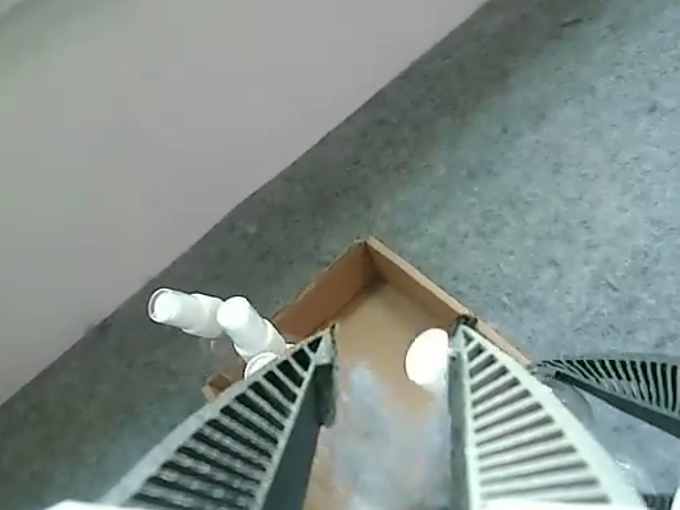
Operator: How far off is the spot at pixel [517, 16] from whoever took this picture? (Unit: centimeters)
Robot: 55.1 centimeters.
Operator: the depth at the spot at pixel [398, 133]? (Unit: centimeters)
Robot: 52.1 centimeters.
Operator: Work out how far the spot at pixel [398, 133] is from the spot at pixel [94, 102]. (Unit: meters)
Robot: 0.244 meters.
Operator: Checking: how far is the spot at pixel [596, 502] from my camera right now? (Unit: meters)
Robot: 0.079 meters.
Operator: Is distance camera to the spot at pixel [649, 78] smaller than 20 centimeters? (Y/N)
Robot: N.
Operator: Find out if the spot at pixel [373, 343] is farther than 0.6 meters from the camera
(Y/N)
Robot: N.
